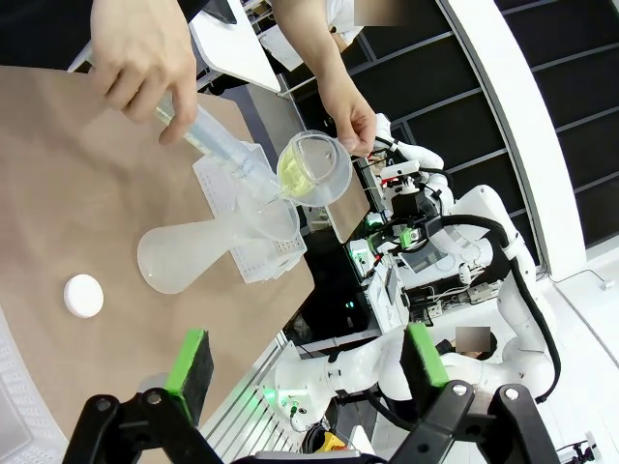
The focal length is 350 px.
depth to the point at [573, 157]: 351.9 cm.
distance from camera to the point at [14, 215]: 30.4 cm.
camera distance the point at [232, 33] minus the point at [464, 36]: -240.8 cm.
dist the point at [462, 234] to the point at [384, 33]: 436.6 cm.
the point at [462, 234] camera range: 69.1 cm.
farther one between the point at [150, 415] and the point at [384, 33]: The point at [384, 33].
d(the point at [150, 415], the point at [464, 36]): 474.8 cm.
